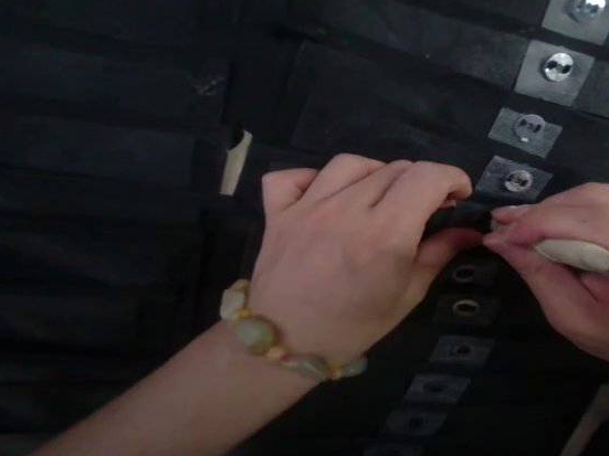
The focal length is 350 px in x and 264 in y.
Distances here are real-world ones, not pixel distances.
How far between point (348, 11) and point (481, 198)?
0.140 metres

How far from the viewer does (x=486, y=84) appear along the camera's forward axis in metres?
0.151

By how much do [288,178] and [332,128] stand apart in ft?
0.131

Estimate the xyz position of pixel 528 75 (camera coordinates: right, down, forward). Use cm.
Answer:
(11.0, -10.3, 14.4)

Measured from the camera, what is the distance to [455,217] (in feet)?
0.606

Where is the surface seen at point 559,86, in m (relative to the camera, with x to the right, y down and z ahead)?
(0.130, -0.099, 0.145)

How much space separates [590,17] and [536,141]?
0.087 meters

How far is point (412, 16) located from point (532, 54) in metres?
0.065

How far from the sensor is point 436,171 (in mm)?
132

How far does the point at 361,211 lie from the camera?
0.141 metres

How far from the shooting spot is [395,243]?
0.133 meters

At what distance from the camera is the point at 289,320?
0.500 feet

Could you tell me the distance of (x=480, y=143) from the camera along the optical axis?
0.167 meters

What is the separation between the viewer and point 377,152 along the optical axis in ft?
0.580

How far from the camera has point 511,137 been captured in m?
0.161

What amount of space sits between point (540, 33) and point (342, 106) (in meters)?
0.113

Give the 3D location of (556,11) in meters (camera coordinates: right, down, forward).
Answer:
(0.119, -0.144, 0.130)
